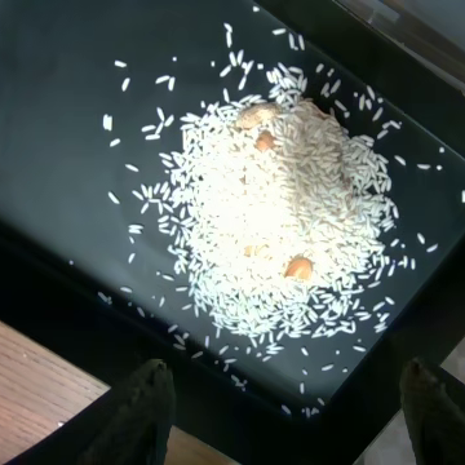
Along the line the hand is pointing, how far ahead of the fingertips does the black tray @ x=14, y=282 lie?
10.0 centimeters.
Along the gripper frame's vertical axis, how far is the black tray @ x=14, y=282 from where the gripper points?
Move 3.9 centimeters down.
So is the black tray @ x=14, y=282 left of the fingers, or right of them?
It's left for the black tray @ x=14, y=282.
